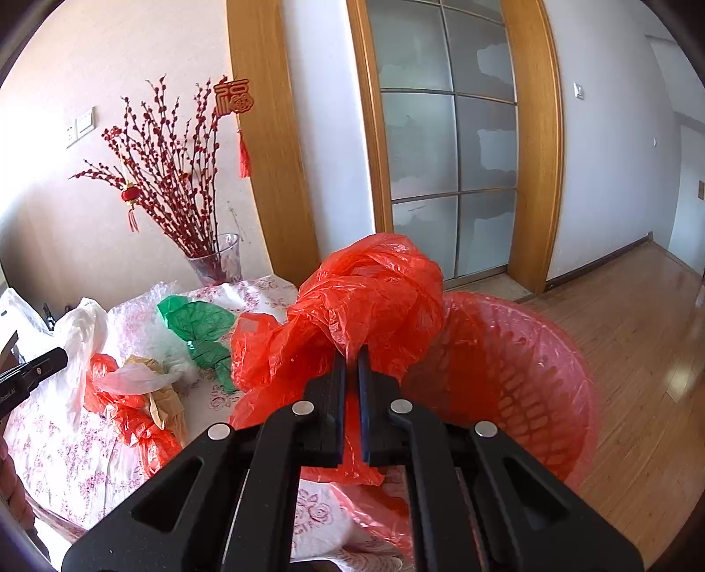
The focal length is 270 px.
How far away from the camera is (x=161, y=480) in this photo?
1.62 inches

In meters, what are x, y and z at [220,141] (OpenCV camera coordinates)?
(-0.374, -0.414, 0.635)

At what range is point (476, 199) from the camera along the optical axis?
1268mm

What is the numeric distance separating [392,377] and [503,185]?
153.8 cm

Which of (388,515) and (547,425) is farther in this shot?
(547,425)

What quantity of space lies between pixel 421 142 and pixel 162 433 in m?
1.275

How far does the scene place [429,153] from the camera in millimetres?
1100

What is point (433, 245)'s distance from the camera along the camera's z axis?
135.4 cm

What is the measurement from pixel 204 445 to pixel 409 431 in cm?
5.7

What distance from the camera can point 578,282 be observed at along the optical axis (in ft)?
4.534

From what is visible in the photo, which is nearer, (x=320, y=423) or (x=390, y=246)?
(x=320, y=423)

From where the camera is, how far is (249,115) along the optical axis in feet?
2.000

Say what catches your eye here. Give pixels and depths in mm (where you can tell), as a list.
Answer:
- pink waste basket [528,378]: 275 mm
- crumpled red plastic bag [366,299]: 119 mm
- white bag [83,339]
- green bag [198,326]: 273 mm
- wooden-framed glass door [449,145]

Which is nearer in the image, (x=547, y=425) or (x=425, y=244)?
(x=547, y=425)

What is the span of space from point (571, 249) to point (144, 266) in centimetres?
214.6

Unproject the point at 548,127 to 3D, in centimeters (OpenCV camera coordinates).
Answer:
(95.4, -76.6, 88.5)

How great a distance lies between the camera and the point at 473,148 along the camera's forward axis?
112.5 centimetres

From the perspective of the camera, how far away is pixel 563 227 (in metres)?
1.153
